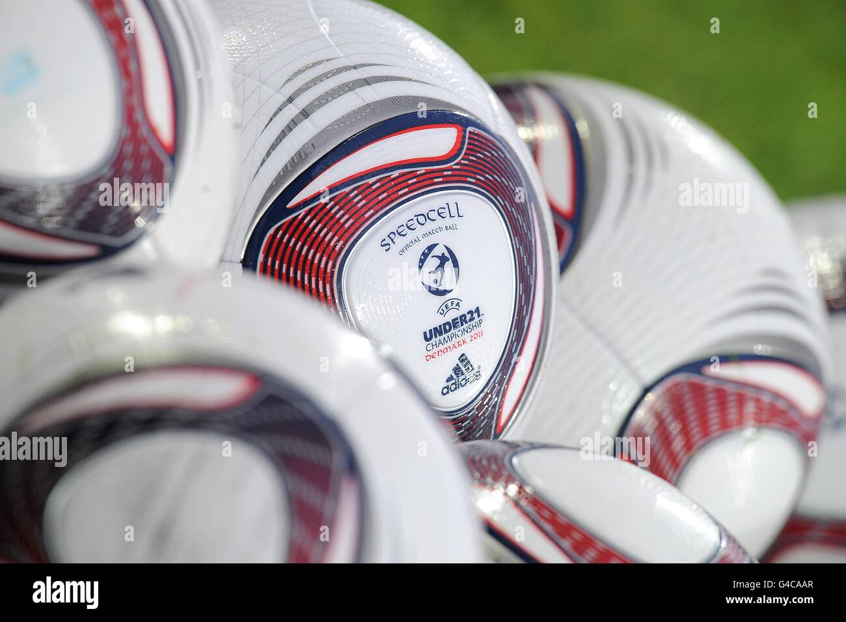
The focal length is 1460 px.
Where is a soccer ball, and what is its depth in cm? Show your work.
Pixel: (671, 301)
Edge pixels: (580, 78), (770, 538)
Size in pixels = √((770 - 580)² + (538 - 78)²) = 498 px
Real size ≈ 19.8 cm
Depth = focal length · real size / size in pixels = 1460 · 19.8 / 498 = 58.0 cm
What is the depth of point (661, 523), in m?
0.464
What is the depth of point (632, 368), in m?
0.564
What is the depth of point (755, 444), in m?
0.578
